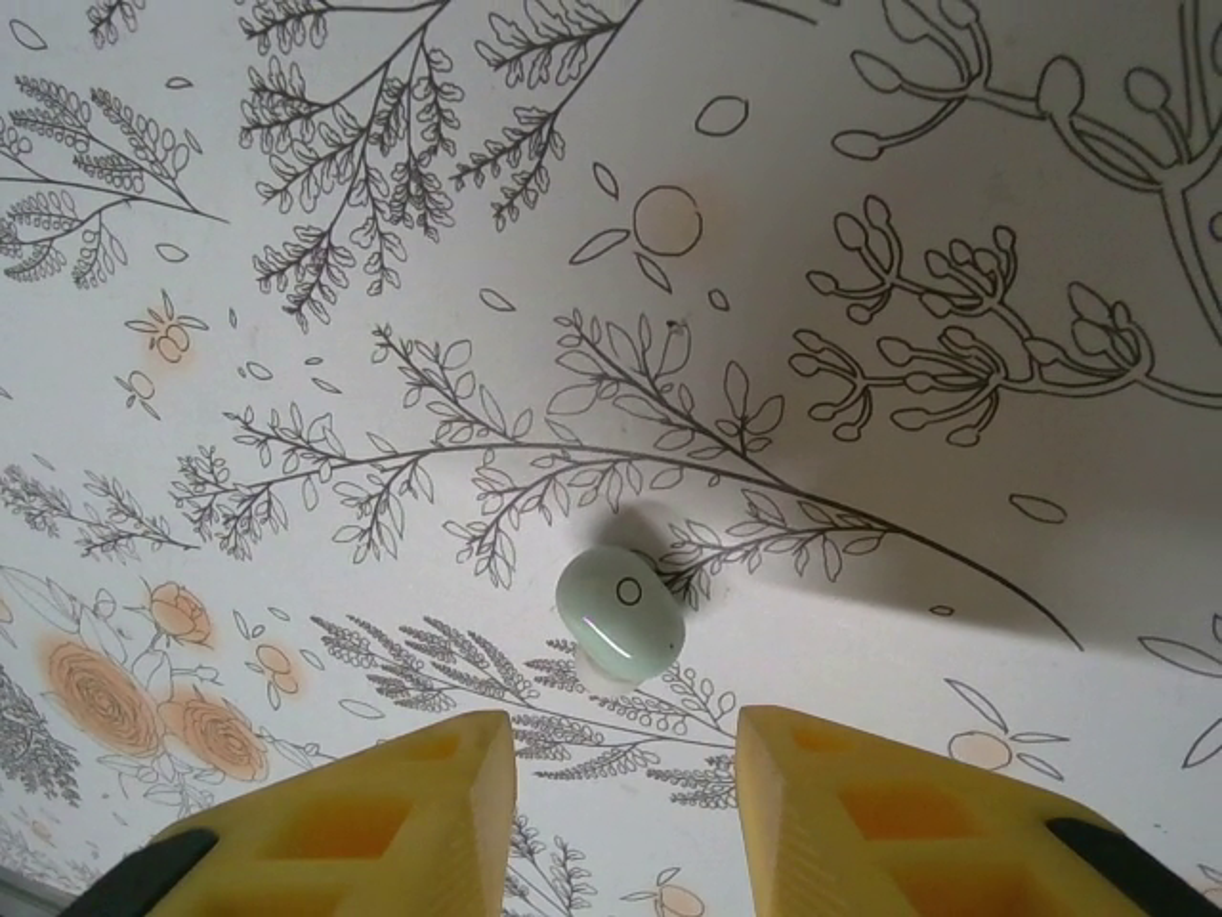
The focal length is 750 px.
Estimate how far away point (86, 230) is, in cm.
12.9
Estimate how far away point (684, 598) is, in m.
0.118
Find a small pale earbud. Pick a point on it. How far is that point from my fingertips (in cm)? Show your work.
Where the fingertips would meet: pixel (626, 742), depth ≈ 9.3 cm
Small pale earbud: pixel (617, 610), depth ≈ 10.8 cm
Ahead = object depth - fingertip depth = 10.8 - 9.3 = 1.5 cm
Right of the fingertips ≈ -0.1 cm
Down from the fingertips ≈ -1.4 cm
Total distance = √(ahead² + right² + down²) = √(1.5² + (-0.1)² + (-1.4)²) = 2.1 cm
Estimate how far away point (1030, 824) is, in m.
0.062
